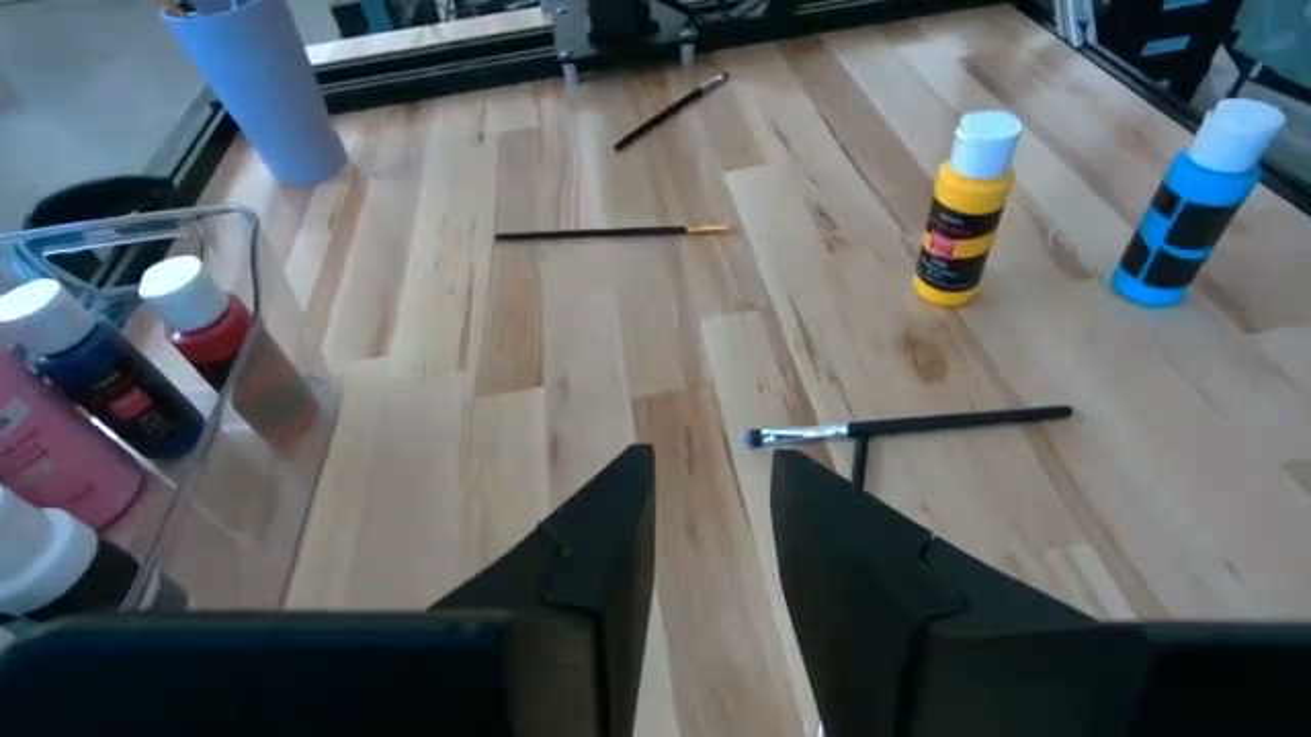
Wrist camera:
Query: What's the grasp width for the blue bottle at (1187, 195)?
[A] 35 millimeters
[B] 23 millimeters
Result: A
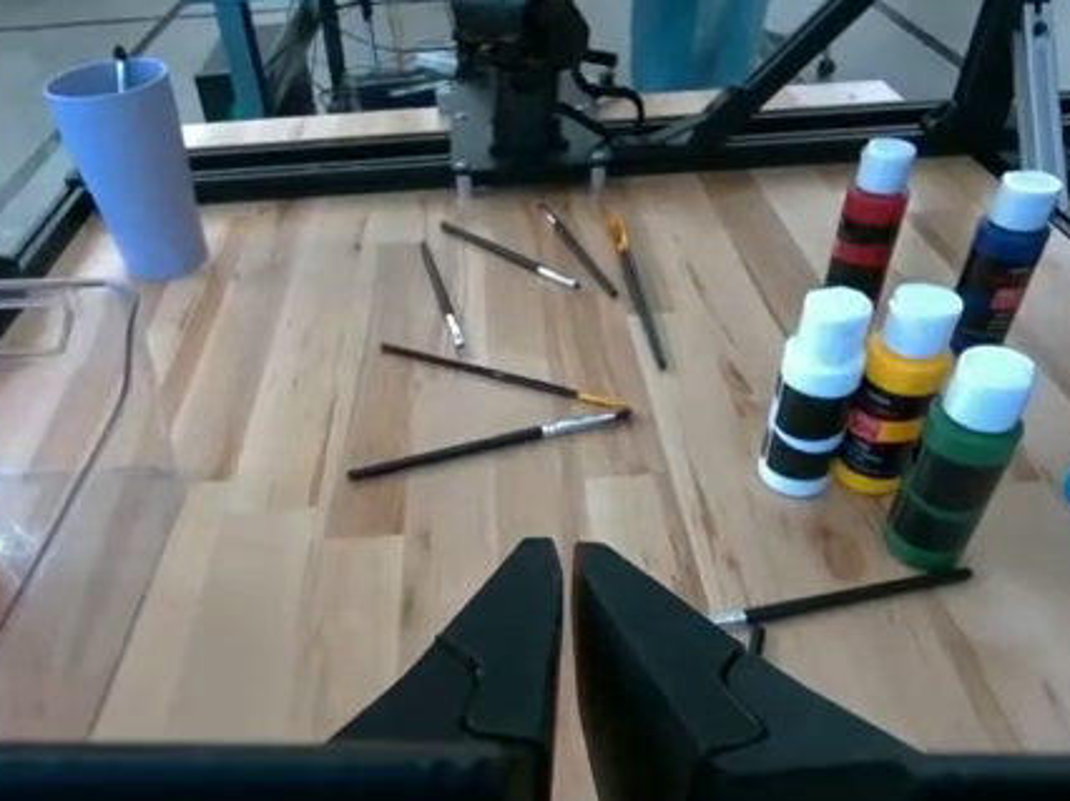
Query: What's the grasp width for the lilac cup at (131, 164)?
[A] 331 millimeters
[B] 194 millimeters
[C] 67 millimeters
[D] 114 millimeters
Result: C
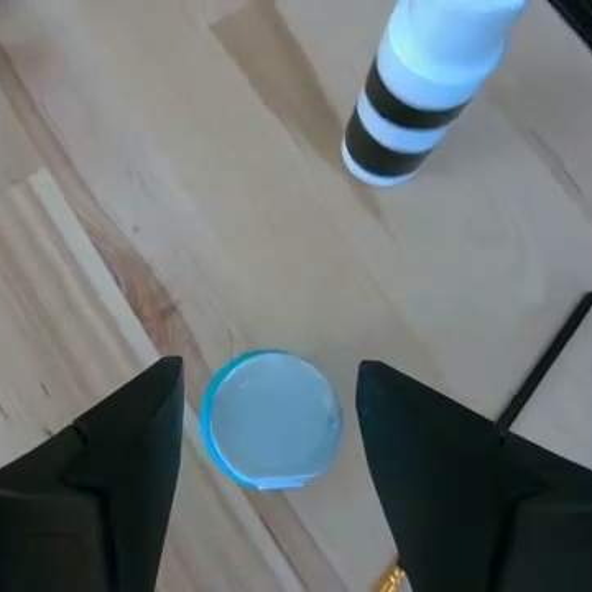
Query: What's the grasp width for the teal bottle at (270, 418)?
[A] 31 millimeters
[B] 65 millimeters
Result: A
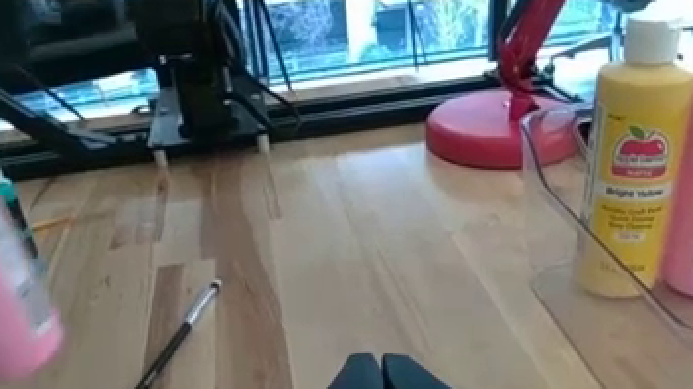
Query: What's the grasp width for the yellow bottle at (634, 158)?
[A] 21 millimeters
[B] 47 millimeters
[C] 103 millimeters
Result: B
